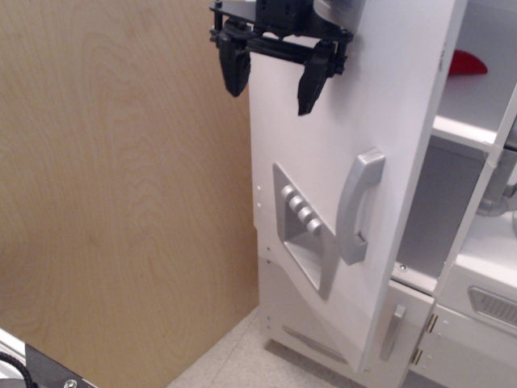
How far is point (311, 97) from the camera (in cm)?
35.8
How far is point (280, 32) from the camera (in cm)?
33.2
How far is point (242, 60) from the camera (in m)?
0.374
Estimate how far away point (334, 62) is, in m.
0.341
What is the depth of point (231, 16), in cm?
34.3
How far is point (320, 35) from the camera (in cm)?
32.8
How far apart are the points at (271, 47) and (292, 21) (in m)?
0.031
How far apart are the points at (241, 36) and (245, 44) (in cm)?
0.6
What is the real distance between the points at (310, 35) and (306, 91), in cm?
4.1
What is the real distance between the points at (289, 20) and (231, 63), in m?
0.058
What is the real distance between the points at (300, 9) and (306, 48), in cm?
3.1
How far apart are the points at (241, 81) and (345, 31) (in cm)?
9.2
